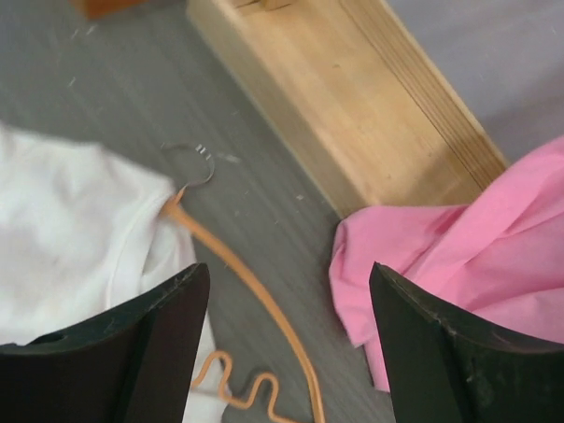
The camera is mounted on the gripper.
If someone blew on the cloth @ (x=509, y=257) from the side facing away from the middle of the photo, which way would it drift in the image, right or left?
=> left
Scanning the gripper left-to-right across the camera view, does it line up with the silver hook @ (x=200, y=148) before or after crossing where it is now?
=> before
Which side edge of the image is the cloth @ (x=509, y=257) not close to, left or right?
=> left
